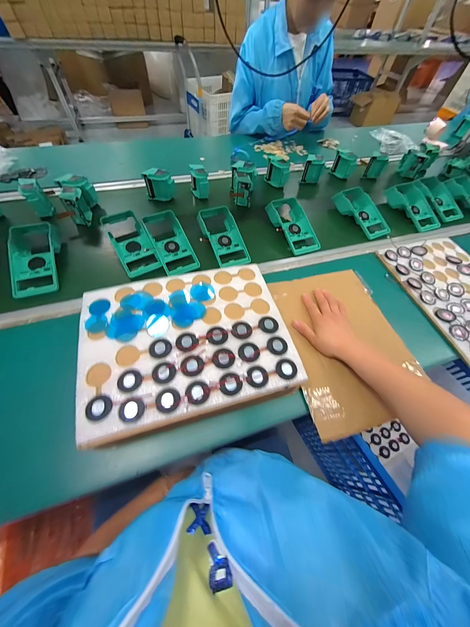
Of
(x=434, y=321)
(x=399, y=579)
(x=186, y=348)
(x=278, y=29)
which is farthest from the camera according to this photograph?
(x=278, y=29)

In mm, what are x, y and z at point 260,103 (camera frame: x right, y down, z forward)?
(110, -909, 962)

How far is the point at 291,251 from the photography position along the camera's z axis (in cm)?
58.8

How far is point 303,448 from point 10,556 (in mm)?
971

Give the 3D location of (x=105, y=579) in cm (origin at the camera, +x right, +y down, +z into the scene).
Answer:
(-10.9, 22.3, 18.6)

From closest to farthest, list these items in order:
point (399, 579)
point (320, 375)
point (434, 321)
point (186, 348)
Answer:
point (399, 579) → point (186, 348) → point (320, 375) → point (434, 321)

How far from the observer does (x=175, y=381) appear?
321 mm

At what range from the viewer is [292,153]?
3.037ft

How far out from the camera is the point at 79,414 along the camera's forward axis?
0.297 metres

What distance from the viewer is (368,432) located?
2.536 feet

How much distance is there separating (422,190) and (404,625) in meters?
0.989

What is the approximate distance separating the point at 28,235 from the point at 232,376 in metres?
0.618

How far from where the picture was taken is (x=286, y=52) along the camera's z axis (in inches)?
33.37

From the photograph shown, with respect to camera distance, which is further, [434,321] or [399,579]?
[434,321]

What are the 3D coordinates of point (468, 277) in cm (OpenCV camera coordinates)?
(59.5, -9.2, 56.6)

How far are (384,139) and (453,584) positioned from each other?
142.5 cm

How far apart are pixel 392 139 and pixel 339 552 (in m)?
1.436

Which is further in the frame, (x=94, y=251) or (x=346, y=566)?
(x=94, y=251)

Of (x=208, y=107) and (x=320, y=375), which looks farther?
(x=208, y=107)

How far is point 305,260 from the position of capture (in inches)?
22.93

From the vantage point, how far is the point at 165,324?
36.5 cm

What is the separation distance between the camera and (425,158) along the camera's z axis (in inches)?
32.50

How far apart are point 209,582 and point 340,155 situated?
1.074m
